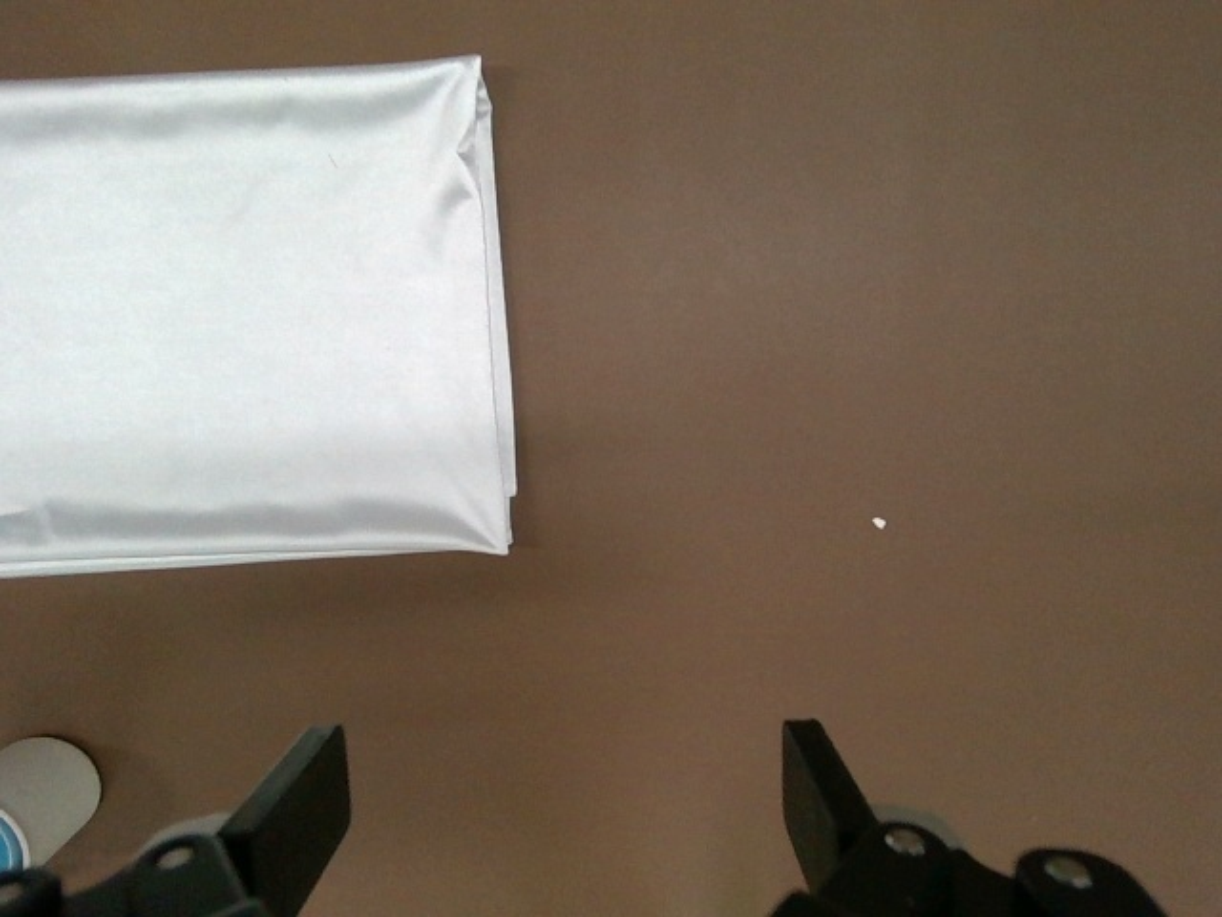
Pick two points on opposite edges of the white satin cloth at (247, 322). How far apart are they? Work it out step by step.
True size ≈ 34.7 cm
Edge pixels: (236, 72), (259, 559)
Size in the image = √((259 - 236)² + (559 - 72)²) = 488 px
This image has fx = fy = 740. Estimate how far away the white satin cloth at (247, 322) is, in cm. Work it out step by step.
Depth = focal length × true size / size in the image = 740 × 34.7 / 488 = 52.6 cm
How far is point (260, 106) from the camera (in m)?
0.508
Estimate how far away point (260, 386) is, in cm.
54.2
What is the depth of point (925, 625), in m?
0.580
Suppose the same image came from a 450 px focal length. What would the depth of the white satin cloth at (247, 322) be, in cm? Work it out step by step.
Depth = focal length × true size / size in the image = 450 × 34.7 / 488 = 32.0 cm
